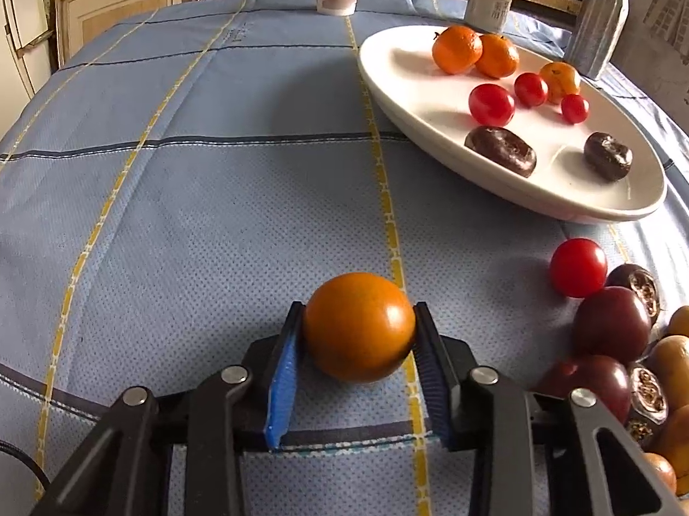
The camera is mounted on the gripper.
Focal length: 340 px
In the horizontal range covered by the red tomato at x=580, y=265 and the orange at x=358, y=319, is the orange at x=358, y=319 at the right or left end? left
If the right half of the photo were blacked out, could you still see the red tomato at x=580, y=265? no
